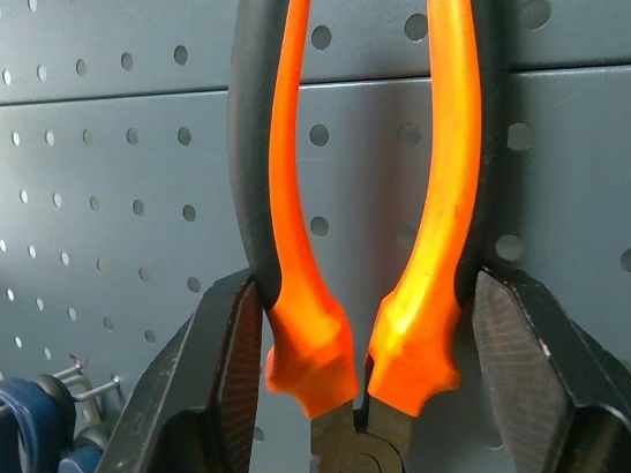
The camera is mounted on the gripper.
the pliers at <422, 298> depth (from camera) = 8.6 cm
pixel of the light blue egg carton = Not found
